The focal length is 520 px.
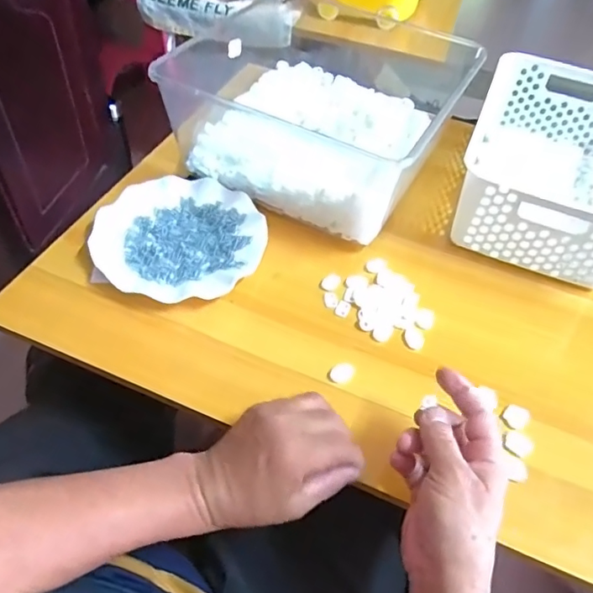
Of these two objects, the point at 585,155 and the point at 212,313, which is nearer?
the point at 212,313

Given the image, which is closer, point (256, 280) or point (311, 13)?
point (256, 280)

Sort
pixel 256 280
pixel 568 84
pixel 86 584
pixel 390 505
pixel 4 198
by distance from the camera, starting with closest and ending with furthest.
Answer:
pixel 86 584 < pixel 390 505 < pixel 256 280 < pixel 568 84 < pixel 4 198

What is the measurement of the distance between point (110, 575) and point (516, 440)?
346 mm

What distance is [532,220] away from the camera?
53.4cm

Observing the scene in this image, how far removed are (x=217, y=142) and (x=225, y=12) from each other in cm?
48.1

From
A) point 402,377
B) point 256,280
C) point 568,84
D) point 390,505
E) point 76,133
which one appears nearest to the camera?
point 390,505

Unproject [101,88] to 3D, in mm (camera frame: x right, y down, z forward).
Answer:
(-424, -452, 1125)

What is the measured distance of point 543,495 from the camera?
472 millimetres

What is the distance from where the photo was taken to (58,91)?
1013 mm

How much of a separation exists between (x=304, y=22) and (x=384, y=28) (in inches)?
5.97

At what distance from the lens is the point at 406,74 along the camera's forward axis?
1441 mm

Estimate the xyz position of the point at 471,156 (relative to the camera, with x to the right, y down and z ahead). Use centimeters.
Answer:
(23.7, -18.9, 69.9)

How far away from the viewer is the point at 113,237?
0.56 metres

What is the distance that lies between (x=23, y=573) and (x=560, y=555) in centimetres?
40.8

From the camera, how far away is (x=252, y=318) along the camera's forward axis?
20.80 inches

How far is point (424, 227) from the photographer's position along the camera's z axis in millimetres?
632

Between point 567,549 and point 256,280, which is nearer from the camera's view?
point 567,549

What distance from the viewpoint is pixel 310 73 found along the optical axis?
73.7 centimetres

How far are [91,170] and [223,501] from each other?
0.99 meters

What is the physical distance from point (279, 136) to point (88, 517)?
0.50 m

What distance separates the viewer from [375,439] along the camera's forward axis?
1.500 feet

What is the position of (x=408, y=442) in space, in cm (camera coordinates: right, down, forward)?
(8.3, 10.8, 38.4)
